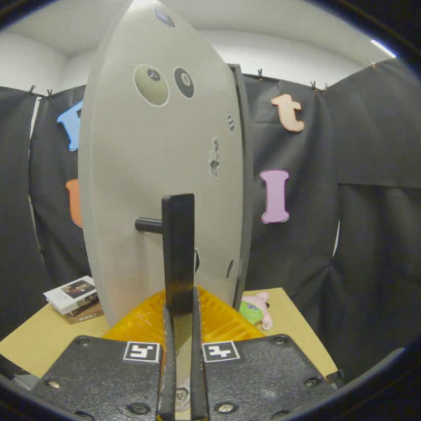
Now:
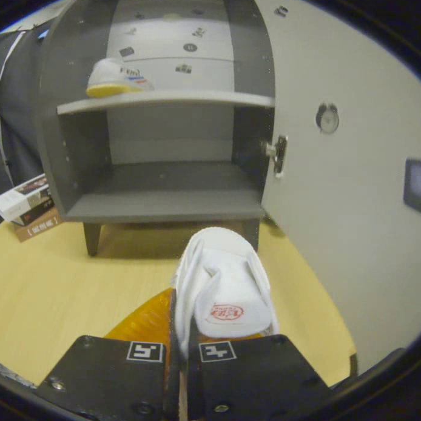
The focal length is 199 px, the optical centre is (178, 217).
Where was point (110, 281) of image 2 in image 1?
hidden
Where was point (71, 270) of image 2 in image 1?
hidden
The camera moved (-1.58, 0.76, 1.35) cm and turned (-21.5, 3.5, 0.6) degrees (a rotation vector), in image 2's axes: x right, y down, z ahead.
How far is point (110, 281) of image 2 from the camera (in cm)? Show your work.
Match in image 1: hidden, so can't triangulate
Depth by eye ~ 33.9 cm
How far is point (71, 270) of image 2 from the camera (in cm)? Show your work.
Match in image 1: hidden, so can't triangulate
Depth by eye ~ 35.7 cm
